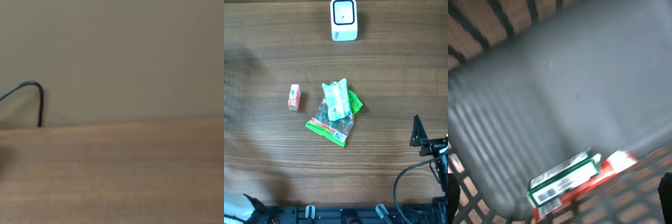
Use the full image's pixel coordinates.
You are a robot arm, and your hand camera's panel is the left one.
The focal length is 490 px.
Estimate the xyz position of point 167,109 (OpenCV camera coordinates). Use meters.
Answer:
(0.069, -0.002, 0.634)

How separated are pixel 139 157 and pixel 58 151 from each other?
97 mm

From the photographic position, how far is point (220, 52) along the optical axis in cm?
60.2

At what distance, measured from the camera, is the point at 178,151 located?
0.548 meters

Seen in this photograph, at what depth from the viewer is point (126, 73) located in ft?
2.019

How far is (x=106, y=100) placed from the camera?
2.072ft

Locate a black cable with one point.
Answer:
(41, 105)

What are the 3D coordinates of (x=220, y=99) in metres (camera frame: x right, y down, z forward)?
(0.132, -0.015, 0.627)

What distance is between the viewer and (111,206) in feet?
1.496

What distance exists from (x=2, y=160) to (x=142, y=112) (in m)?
0.192

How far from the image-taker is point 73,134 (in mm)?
612

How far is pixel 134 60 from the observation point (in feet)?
1.994

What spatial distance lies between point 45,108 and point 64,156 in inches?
3.95

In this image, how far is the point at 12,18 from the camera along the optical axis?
59.0cm
